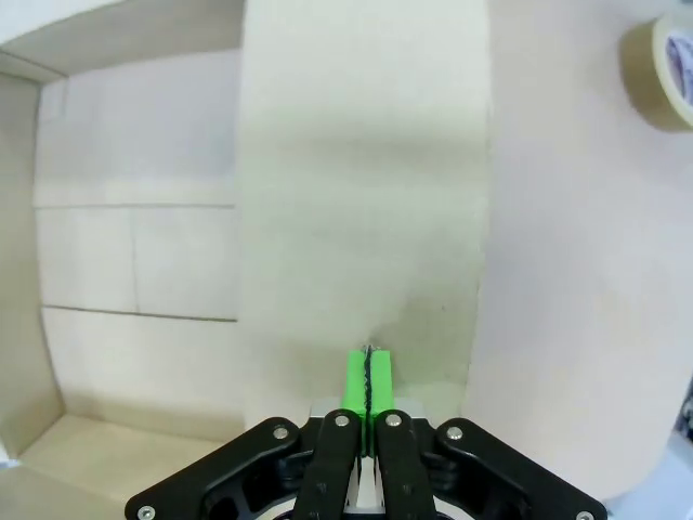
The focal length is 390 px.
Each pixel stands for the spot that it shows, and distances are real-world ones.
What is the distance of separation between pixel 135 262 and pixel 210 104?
0.473ft

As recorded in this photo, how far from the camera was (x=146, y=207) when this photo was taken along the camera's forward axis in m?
0.288

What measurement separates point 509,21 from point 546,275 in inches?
8.58

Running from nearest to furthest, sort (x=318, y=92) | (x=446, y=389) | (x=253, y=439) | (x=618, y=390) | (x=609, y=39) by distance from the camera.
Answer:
(x=253, y=439) → (x=318, y=92) → (x=446, y=389) → (x=609, y=39) → (x=618, y=390)

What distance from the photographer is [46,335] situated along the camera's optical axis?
0.310 metres

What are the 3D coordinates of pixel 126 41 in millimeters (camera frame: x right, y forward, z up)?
(-167, 225, 171)

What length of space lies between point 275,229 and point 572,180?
25.1 cm

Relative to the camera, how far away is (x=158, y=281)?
300 millimetres

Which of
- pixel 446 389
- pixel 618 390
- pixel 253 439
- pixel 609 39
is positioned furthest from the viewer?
pixel 618 390

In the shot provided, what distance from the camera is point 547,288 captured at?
30.3 cm

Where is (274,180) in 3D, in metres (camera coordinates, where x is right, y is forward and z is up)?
(-0.034, 0.178, 0.042)

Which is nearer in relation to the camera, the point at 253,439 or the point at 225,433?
the point at 253,439

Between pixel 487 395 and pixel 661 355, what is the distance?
0.215 metres

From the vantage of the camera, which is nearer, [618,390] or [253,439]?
[253,439]

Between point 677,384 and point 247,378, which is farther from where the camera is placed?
point 677,384

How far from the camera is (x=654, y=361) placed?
0.319 metres

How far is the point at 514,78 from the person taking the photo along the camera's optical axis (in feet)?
0.883

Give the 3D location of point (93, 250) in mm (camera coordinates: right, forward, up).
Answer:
(-225, 295, 16)

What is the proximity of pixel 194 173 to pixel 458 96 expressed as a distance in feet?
0.681

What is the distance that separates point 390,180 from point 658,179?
0.301 metres

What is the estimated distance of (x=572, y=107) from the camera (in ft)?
0.894

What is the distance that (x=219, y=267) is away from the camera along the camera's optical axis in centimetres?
29.8

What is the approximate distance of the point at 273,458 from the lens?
9.1 centimetres
